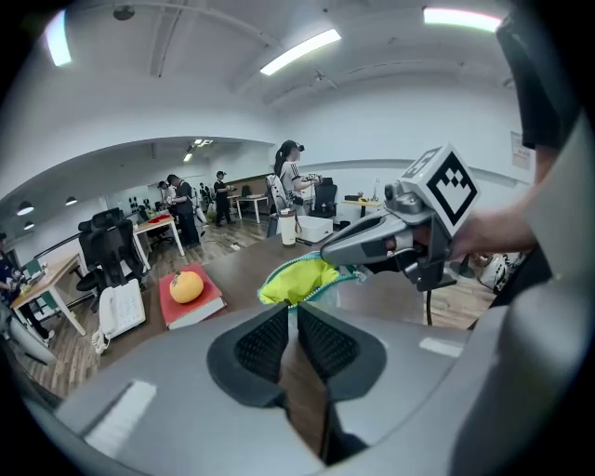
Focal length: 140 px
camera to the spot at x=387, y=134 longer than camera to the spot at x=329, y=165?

Nope.

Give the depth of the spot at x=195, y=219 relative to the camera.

300 cm.

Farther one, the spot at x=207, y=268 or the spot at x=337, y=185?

The spot at x=337, y=185.

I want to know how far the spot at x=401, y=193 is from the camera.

15 cm.

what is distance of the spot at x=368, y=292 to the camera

38 cm.

